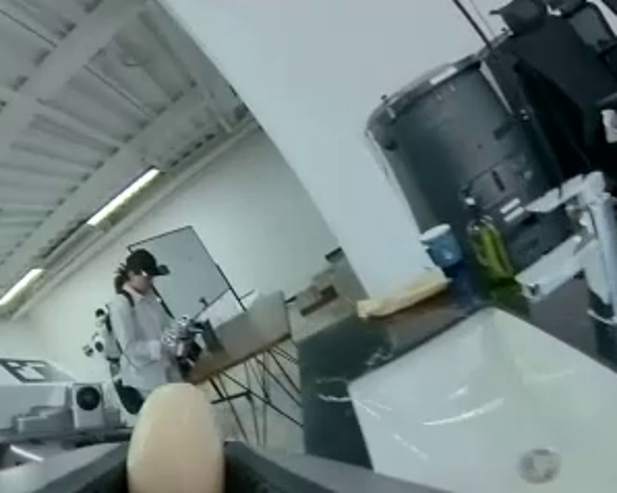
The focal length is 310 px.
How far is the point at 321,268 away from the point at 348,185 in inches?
157.38

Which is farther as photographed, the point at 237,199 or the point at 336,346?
the point at 237,199

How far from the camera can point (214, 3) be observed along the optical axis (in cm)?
116.3

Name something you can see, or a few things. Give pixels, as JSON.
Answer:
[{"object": "soap", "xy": [179, 483]}]

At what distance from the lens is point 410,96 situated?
4.580ft

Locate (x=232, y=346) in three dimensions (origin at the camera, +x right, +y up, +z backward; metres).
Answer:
(-0.404, -0.571, -1.695)

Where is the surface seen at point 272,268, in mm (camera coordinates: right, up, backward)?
(-568, -346, -5132)

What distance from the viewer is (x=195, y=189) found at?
15.678 feet

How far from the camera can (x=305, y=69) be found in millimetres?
1252

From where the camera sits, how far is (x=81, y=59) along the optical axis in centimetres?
155.5

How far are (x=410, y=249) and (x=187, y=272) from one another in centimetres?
249.9

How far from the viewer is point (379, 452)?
1.273ft

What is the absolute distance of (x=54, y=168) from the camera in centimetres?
257.7

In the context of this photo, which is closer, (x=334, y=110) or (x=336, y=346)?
(x=336, y=346)

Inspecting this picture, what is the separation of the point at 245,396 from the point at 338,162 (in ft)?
7.76

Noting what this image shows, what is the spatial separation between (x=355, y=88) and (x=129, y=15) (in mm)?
1450

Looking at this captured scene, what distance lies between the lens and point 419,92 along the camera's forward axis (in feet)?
4.53

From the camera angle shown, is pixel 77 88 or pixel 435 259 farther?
pixel 77 88
